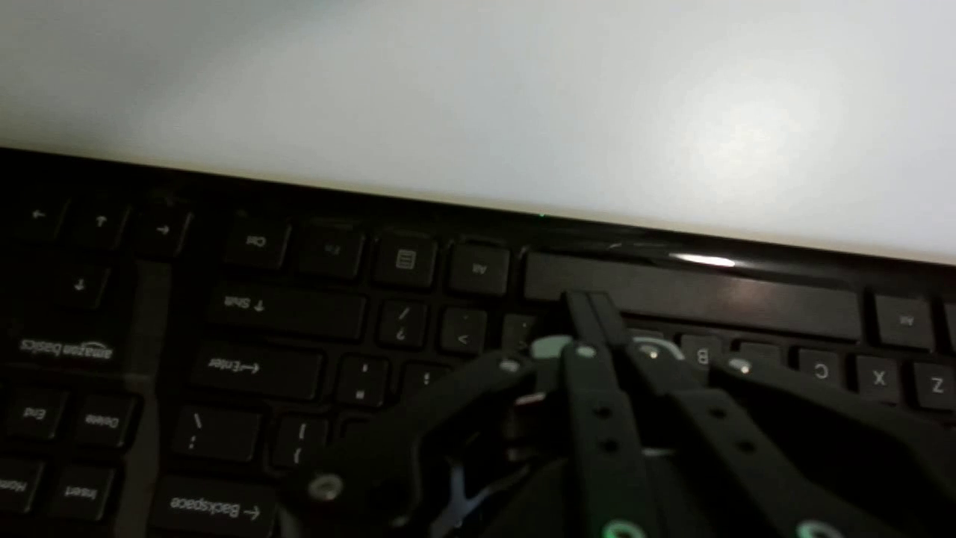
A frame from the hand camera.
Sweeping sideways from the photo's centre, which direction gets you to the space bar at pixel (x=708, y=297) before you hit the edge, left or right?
Right.
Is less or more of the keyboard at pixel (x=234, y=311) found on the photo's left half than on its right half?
More.
